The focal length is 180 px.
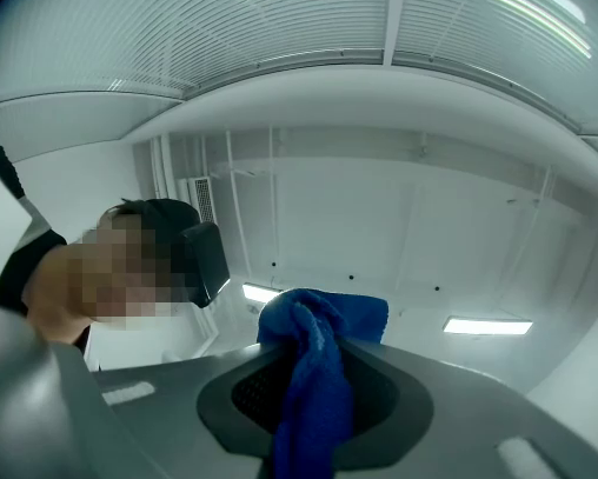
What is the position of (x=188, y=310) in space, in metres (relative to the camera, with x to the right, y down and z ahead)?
(-1.427, 0.868, 2.009)

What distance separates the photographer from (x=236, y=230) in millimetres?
2067

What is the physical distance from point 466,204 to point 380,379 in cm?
191.0

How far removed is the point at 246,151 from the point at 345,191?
1.076 meters

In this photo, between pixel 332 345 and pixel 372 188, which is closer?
pixel 332 345

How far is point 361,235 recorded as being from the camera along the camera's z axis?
1.664 m

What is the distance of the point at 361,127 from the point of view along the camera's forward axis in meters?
1.356

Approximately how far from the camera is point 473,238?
124.8 centimetres

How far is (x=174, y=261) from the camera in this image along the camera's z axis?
6.03 inches

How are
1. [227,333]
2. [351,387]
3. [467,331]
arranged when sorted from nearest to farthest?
[351,387] → [467,331] → [227,333]

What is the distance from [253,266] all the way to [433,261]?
2.065 m

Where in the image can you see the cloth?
[314, 424]

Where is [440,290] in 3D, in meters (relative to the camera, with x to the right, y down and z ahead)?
(1.522, 0.527, 1.509)

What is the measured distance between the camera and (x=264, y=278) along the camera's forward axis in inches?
87.57

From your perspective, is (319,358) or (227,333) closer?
(319,358)

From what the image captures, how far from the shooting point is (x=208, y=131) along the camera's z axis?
1.507 metres

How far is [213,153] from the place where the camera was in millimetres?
1781

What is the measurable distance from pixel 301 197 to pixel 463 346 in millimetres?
2753
